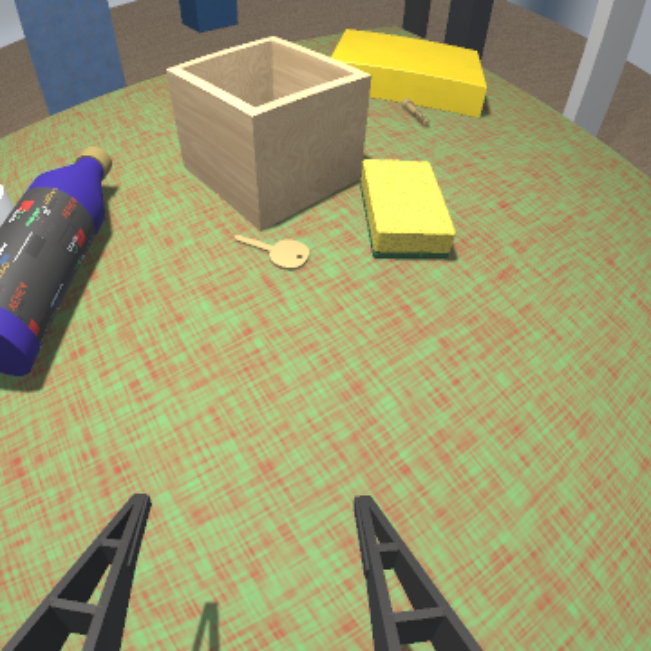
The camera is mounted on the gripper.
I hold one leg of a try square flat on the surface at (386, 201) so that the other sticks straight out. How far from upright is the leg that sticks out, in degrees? 0 degrees.
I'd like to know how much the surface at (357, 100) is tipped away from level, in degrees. 90 degrees.
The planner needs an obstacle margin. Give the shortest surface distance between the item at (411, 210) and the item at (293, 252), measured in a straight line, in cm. 4.5 cm.
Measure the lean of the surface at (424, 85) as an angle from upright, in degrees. 0 degrees.
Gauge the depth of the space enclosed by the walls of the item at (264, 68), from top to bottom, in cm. 8.8 cm.
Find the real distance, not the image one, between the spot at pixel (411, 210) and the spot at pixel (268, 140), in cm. 11.0 cm.
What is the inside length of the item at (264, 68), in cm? 9.9 cm.
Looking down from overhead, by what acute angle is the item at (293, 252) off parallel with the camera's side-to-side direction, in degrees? 23 degrees.
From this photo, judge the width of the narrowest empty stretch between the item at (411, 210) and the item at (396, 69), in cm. 15.9 cm.
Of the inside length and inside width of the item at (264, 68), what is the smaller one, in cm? 8.9 cm.
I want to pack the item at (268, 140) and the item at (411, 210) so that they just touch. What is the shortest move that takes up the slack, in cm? 0.7 cm.
